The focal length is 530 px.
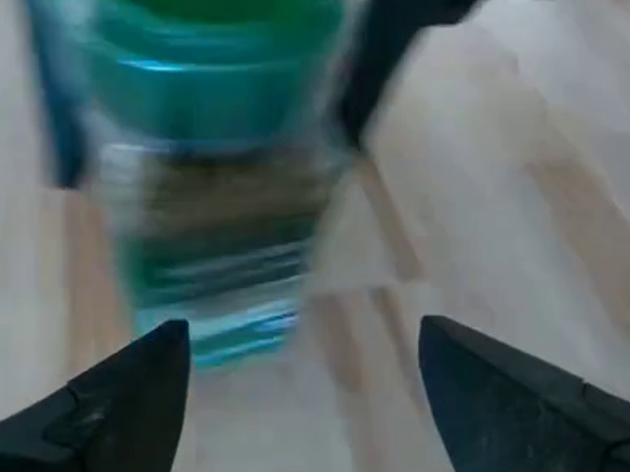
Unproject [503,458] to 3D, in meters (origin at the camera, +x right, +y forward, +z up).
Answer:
(0.027, 0.079, -0.032)

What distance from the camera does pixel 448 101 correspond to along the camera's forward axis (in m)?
0.244

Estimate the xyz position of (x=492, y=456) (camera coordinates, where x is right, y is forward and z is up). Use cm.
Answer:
(2.6, 8.2, -3.3)

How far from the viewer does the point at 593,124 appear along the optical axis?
0.251 meters

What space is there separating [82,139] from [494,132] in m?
0.178

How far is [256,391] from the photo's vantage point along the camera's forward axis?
0.149m

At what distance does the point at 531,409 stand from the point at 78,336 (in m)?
0.124

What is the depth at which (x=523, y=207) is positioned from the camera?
0.699ft

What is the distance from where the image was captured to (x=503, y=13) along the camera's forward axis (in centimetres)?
29.5

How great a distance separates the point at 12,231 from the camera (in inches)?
6.43

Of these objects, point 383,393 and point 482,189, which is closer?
point 383,393

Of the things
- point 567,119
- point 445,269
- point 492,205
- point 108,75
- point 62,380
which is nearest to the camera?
point 108,75

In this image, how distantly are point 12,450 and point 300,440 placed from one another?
102mm

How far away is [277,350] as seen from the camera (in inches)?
6.21

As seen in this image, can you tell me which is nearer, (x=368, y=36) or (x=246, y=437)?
(x=368, y=36)

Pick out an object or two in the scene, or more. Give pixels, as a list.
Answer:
- jar (215,163)

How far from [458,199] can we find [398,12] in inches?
4.11

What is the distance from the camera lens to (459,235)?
19.9 centimetres
